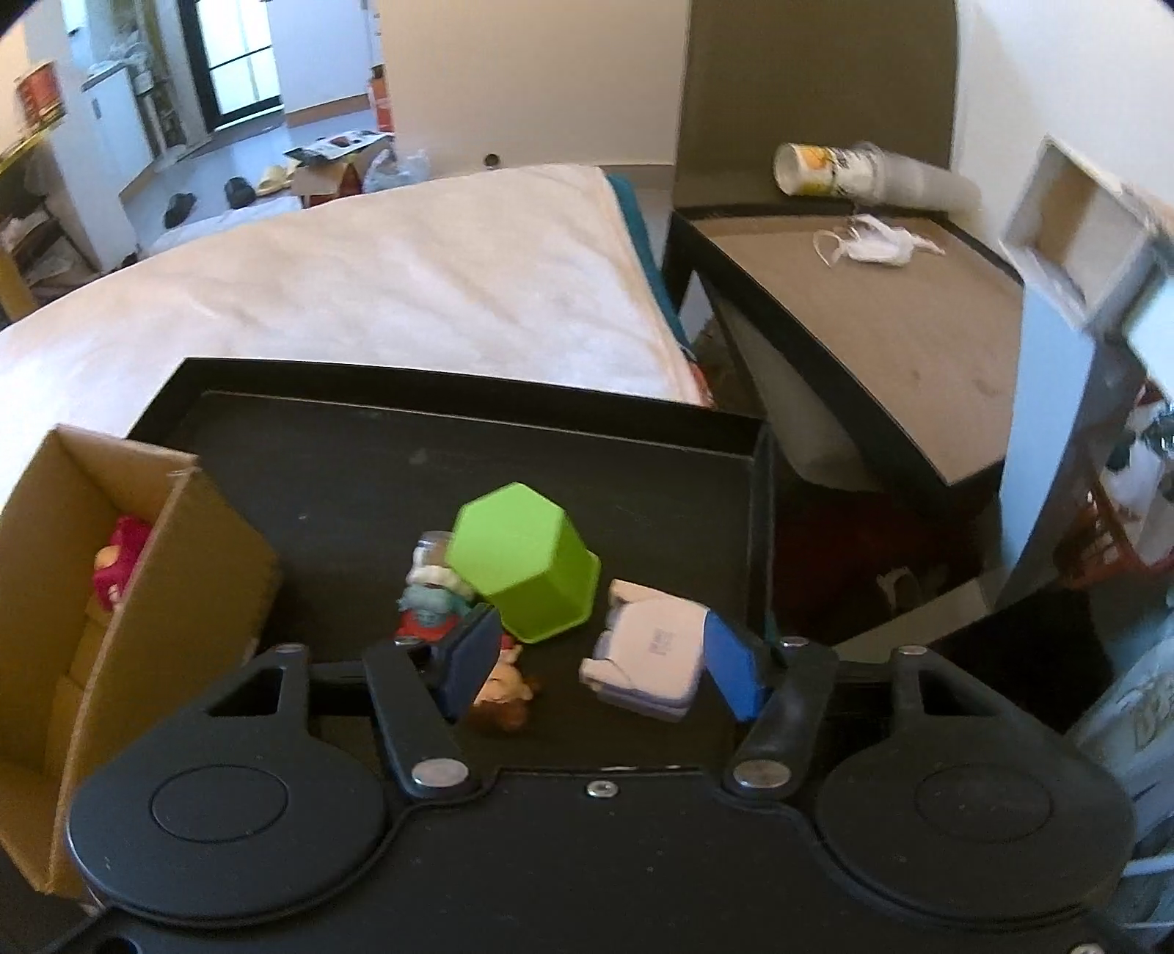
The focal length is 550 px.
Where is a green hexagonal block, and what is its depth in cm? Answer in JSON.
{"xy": [525, 562], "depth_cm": 19.9}
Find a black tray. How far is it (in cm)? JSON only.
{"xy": [382, 470], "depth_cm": 28.6}
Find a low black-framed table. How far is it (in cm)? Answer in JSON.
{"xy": [866, 323], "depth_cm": 40.6}
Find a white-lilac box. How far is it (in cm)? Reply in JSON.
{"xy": [650, 657], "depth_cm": 19.1}
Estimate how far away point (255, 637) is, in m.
0.21
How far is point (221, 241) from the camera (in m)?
0.45
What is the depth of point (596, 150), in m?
1.30
